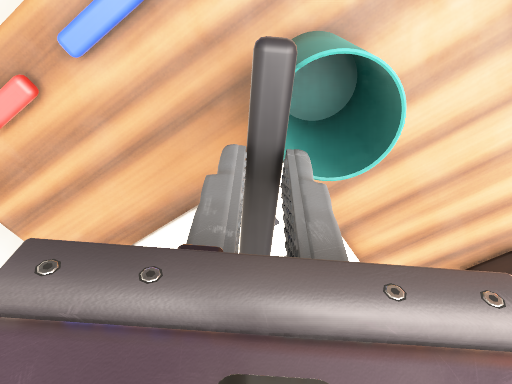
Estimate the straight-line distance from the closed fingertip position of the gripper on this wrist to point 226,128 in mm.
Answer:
116

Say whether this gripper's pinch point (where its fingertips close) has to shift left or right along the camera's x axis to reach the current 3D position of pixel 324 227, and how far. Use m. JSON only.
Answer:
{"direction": "right", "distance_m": 0.018}

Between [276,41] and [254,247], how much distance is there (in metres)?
0.104

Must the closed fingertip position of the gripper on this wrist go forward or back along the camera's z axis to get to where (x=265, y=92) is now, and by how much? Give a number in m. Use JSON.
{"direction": "back", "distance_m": 0.019}

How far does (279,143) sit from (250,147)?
0.013 metres

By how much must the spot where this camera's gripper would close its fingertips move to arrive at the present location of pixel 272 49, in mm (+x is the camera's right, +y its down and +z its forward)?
(3, -44, -28)

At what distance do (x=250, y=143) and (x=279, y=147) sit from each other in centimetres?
1.3

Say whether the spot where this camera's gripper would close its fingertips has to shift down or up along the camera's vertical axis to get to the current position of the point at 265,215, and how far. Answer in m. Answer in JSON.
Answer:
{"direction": "down", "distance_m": 0.024}

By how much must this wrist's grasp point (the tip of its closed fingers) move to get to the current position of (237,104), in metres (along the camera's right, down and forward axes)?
(-0.018, -0.053, 0.096)

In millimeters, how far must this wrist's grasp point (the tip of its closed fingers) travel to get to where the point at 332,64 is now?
113

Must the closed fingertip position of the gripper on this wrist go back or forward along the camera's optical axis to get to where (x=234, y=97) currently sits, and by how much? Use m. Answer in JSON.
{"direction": "forward", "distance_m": 0.093}

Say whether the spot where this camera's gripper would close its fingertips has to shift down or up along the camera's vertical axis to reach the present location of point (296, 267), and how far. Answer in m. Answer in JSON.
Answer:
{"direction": "down", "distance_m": 0.029}

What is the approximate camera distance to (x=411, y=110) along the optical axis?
25.9 cm

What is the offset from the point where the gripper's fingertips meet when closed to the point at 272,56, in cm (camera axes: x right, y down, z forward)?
(0.3, -4.1, -2.7)

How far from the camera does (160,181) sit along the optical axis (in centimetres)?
29.6

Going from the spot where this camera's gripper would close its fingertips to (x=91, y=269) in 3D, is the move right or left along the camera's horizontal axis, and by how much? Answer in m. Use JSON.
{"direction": "left", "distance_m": 0.037}

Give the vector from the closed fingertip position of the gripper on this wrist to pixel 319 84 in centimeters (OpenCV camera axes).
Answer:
(4.0, -6.3, 7.8)

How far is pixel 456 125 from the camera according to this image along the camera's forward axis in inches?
10.42

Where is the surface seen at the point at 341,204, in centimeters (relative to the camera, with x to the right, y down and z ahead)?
(7.5, 1.1, 30.4)

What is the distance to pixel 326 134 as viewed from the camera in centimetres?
23.3
